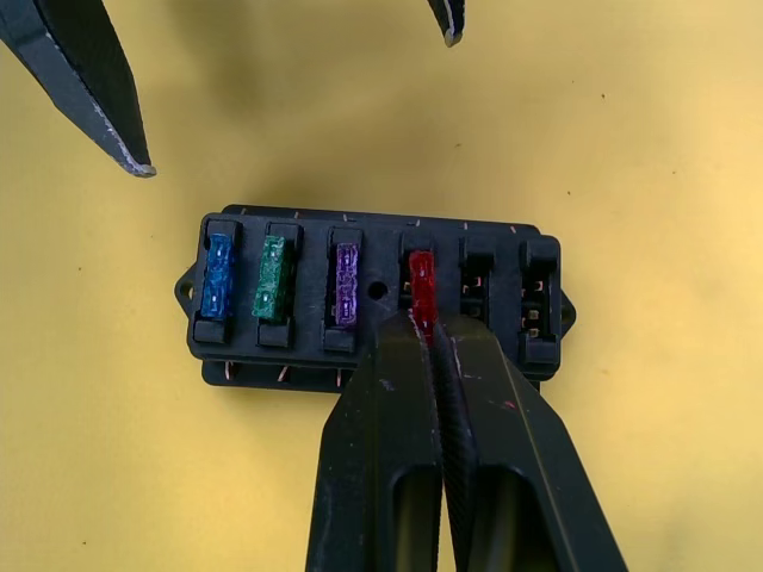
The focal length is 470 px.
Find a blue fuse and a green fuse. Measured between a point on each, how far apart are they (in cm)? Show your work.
Blue fuse: at (218, 277), depth: about 10.9 cm
Green fuse: at (274, 265), depth: about 10.9 cm
Offset in the image plane: about 1.3 cm
Depth offset = 10.9 - 10.9 = 0.0 cm
Distance = sqrt(offset in the image plane^2 + depth offset^2) = sqrt(1.3^2 + 0.0^2) = 1.3 cm
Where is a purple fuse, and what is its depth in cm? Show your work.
Position in the image: (346, 312)
Opposite edges: (346, 326), (347, 243)
Apparent span = sqrt((347 - 346)^2 + (326 - 243)^2) = 83 px
Real span: about 2.0 cm
Distance = focal length * real span / apparent span = 470 * 2.0 / 83 = 11.3 cm
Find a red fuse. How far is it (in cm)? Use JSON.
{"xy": [422, 259], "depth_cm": 11.1}
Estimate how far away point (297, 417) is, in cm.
13.2
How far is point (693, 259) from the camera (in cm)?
14.5
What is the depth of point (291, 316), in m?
0.11
